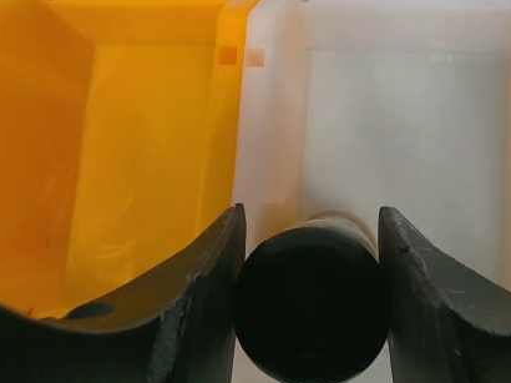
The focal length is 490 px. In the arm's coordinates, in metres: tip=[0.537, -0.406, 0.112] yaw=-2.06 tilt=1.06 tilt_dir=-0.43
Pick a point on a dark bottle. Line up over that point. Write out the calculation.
Dark bottle: at (310, 298)
Where the gripper would land: (313, 220)
Gap right in the image ~ 0.004 m
Gap up in the image ~ -0.020 m
Image right, in the arm's axes = (cos(yaw), sin(yaw)) = (cos(-2.06), sin(-2.06)) = (-0.470, -0.883)
Image up, in the arm's axes = (-sin(yaw), cos(yaw)) = (0.883, -0.470)
Move = gap right * image right + gap up * image up = 0.004 * (-0.470, -0.883) + (-0.020) * (0.883, -0.470) = (-0.020, 0.006) m
Target = tip + move = (0.537, -0.406) + (-0.020, 0.006) = (0.517, -0.400) m
Length of the move = sqrt((-0.020)**2 + 0.006**2) = 0.021 m
Already lined up (within 0.02 m)? 0.021 >= 0.02, so no
